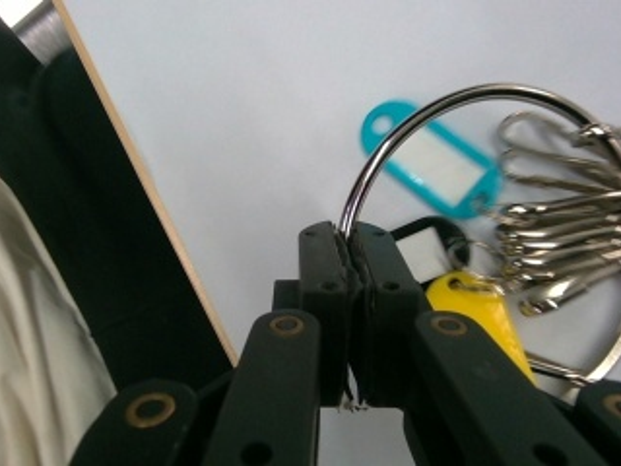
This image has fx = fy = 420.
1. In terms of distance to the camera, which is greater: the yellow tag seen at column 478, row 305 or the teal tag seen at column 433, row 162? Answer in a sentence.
Out of the yellow tag seen at column 478, row 305 and the teal tag seen at column 433, row 162, the one further from the camera is the teal tag.
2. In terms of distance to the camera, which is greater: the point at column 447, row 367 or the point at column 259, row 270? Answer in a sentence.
Out of the point at column 447, row 367 and the point at column 259, row 270, the one further from the camera is the point at column 259, row 270.
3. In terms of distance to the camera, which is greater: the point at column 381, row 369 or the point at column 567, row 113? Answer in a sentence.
Out of the point at column 381, row 369 and the point at column 567, row 113, the one further from the camera is the point at column 567, row 113.
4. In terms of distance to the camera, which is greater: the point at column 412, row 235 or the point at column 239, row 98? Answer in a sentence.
Out of the point at column 412, row 235 and the point at column 239, row 98, the one further from the camera is the point at column 239, row 98.
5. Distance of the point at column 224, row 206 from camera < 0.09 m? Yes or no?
No.
